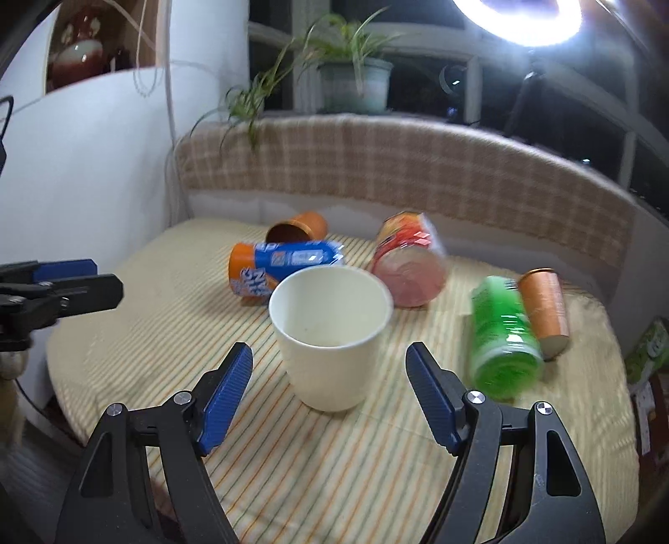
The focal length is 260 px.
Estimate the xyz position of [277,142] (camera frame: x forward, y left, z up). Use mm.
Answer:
(380, 87, 224)

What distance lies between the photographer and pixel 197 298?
11.54 inches

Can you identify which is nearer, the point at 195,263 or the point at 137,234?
the point at 195,263

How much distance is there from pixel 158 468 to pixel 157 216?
0.527m

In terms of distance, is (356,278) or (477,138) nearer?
(356,278)

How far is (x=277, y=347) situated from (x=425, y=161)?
0.302 meters

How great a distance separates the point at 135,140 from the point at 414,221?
0.549 meters

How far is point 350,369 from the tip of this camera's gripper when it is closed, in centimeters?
2.3

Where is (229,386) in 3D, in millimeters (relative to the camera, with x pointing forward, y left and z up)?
(84, 37, -40)

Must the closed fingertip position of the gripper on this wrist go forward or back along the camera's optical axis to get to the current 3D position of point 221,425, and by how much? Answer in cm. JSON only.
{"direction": "back", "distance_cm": 5.8}

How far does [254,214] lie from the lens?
19.39 inches

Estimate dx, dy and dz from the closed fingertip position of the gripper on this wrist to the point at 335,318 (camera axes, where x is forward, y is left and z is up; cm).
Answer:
(6.2, -0.3, 0.7)

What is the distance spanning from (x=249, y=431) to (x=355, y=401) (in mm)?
86

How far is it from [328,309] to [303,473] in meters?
0.125

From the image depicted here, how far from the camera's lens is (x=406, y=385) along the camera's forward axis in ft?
0.651

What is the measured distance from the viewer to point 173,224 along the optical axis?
53.0 centimetres

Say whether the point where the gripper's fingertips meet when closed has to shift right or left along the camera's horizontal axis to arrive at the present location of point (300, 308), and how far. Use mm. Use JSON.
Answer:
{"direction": "left", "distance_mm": 22}

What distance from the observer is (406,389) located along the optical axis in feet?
0.642

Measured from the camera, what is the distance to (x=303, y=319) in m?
0.183

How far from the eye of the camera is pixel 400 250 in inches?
9.34

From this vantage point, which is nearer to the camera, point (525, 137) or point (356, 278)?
point (356, 278)

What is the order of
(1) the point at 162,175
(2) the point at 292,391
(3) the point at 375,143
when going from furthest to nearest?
(1) the point at 162,175 → (3) the point at 375,143 → (2) the point at 292,391

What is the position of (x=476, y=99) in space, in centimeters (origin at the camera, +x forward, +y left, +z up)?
(70.2, -57.5, 69.6)

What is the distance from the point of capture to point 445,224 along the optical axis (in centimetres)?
35.6

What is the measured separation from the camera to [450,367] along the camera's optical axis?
0.686ft

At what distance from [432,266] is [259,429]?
0.213 meters

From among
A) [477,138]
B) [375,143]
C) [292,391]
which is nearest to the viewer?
[292,391]
